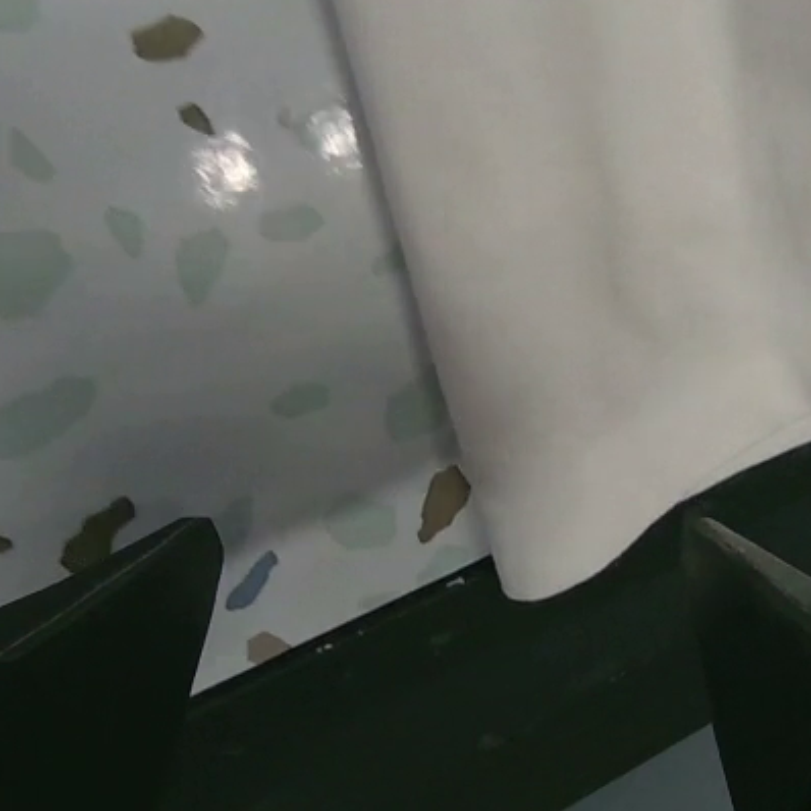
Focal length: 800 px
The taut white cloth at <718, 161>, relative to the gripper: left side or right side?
right
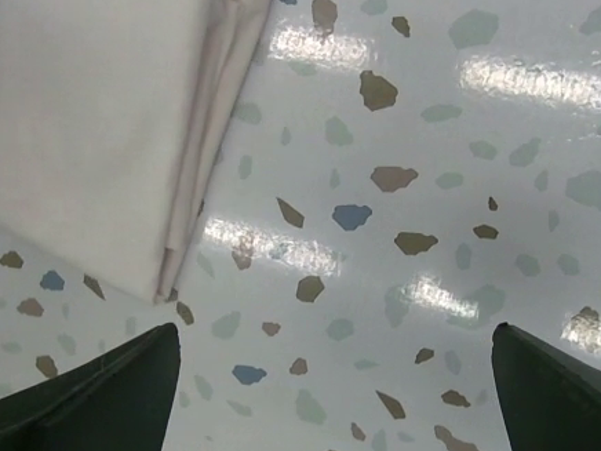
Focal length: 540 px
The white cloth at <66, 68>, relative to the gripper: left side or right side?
left
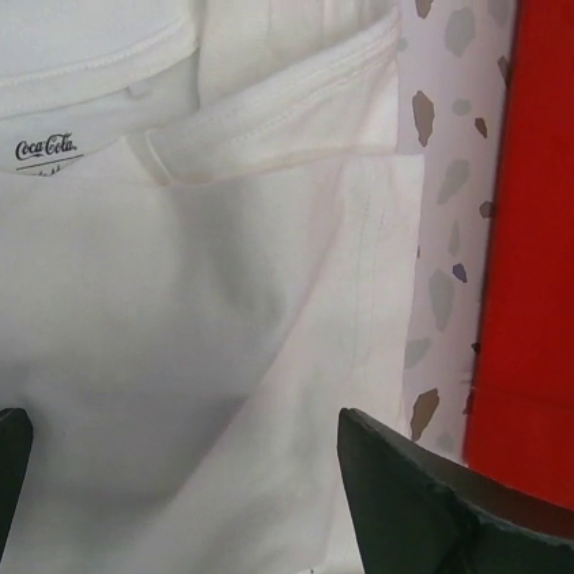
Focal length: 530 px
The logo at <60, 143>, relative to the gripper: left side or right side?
left
